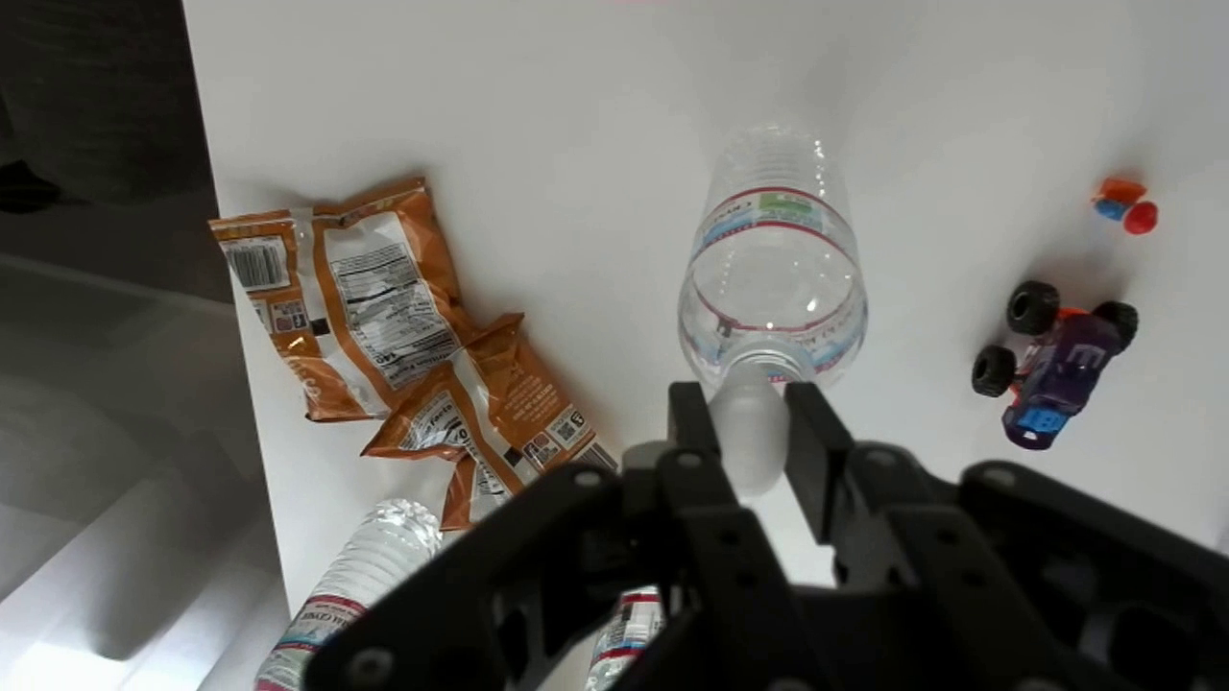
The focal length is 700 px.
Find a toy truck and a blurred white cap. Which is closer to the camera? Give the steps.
Toy truck: pixel (1055, 360), depth ≈ 34.0 cm
Blurred white cap: pixel (751, 440), depth ≈ 16.5 cm
Depths: 16.5 < 34.0
Closer to the camera: blurred white cap
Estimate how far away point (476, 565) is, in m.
0.098
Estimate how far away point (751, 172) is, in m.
0.286
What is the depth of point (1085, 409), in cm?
39.2
